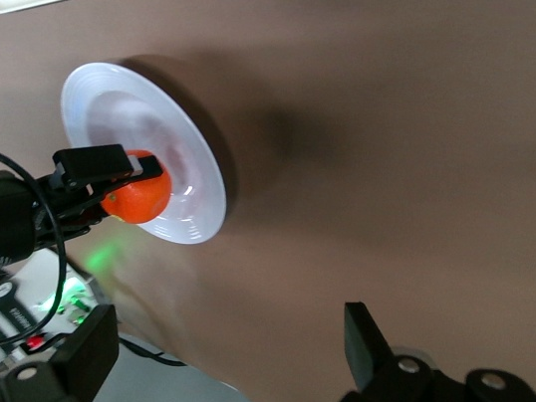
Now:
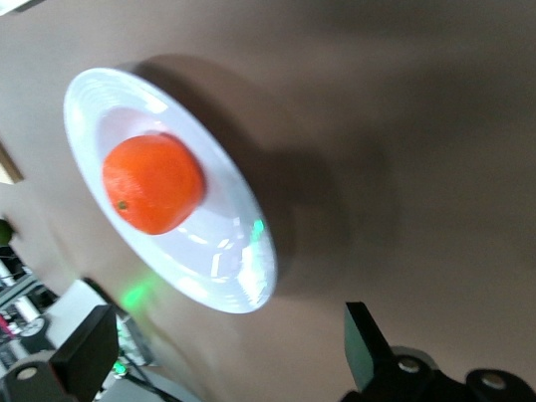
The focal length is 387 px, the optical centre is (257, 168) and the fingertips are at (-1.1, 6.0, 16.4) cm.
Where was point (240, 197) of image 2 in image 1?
[203, 153]
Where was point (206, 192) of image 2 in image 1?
[176, 154]
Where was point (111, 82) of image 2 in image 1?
[107, 72]
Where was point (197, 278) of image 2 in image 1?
[165, 221]
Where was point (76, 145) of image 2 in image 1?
[68, 122]
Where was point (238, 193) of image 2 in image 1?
[202, 151]
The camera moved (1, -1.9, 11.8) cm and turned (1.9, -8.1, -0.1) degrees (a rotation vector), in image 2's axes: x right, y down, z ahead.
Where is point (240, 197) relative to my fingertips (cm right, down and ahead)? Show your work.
In image 1: (203, 153)
Lens distortion: small
Corrected for the turn = (203, 153) rotated by (-1.9, 8.1, 0.1) degrees = (258, 166)
Parallax in y = 166 - 197 = -31 px
Pixels from centre = 166 - 168 = -2 px
Depth = (focal length * move down - pixels from centre * move ahead) / parallax = (387 * (-1.9) - (-2) * 11.8) / (-31) = (-735.3 - (-23.6)) / (-31) = -711.7 / (-31) = 23.0 cm
Right of the camera = (x - centre x) * depth / focal length = (240 - 257) * 23.0 / 387 = -1.0 cm
Down from the camera = (y - centre y) * depth / focal length = (197 - 168) * 23.0 / 387 = 1.7 cm
Offset = (right, down, depth) - fingertips = (-1.0, 1.7, 23.0) - (-1.1, 6.0, 16.4) = (0.1, -4.3, 6.6) cm
Would closing now pinch that exact spot? no
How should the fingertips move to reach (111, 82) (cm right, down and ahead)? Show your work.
In image 1: (107, 72)
Lens distortion: small
Corrected for the turn = (107, 72) rotated by (-1.9, 8.1, 0.1) degrees = (168, 89)
Parallax in x = 168 - 111 = 57 px
Pixels from centre = 168 - 257 = -89 px
Depth = (focal length * move right - pixels from centre * move ahead) / parallax = (387 * 1 - (-89) * 11.8) / 57 = (387 - (-1050.2)) / 57 = 1437.2 / 57 = 25.2 cm
Right of the camera = (x - centre x) * depth / focal length = (111 - 257) * 25.2 / 387 = -9.5 cm
Down from the camera = (y - centre y) * depth / focal length = (82 - 168) * 25.2 / 387 = -5.6 cm
Offset = (right, down, depth) - fingertips = (-9.5, -5.6, 25.2) - (-1.1, 6.0, 16.4) = (-8.4, -11.6, 8.8) cm
Would closing now pinch that exact spot? no
